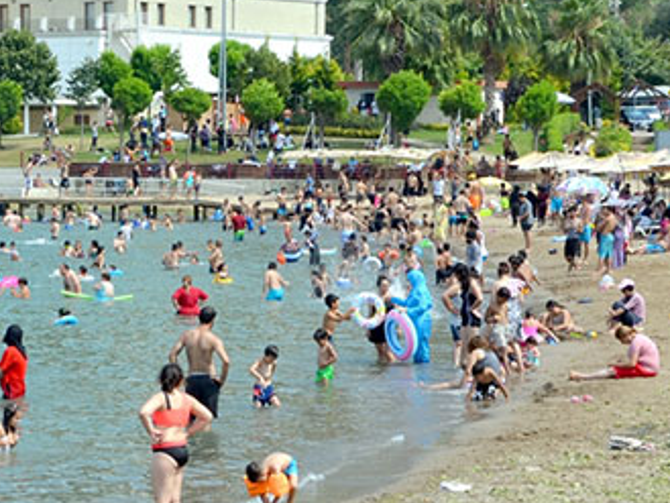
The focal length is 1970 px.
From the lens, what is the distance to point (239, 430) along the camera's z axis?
22.9m

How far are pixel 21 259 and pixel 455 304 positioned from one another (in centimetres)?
2481

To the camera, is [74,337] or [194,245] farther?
[194,245]

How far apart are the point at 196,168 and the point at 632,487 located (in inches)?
2385

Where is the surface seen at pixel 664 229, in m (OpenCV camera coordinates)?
(7.64, -0.51, 47.21)

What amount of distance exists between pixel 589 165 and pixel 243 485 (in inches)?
1471

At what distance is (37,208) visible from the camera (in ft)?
233

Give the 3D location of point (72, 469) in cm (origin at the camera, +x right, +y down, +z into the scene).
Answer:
(-273, 228, 2044)

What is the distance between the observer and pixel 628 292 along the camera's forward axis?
2737cm

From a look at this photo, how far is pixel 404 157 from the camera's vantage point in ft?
239

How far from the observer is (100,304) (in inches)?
1573

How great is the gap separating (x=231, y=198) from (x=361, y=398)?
46.6 meters

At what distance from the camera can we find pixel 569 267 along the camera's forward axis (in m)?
44.6

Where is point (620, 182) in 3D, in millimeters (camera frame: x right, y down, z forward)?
(8816, -2142, 62985)

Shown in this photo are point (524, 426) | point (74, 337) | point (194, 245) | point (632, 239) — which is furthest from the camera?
point (194, 245)

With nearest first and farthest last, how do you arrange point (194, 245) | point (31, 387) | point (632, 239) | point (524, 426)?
point (524, 426) < point (31, 387) < point (632, 239) < point (194, 245)

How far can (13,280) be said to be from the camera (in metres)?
41.7

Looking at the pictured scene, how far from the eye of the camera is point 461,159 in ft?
245

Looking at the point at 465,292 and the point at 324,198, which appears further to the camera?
the point at 324,198

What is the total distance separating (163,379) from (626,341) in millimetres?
12514

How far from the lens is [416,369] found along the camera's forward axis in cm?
2835

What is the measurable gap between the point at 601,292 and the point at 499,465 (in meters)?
20.2

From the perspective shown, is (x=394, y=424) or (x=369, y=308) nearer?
(x=394, y=424)
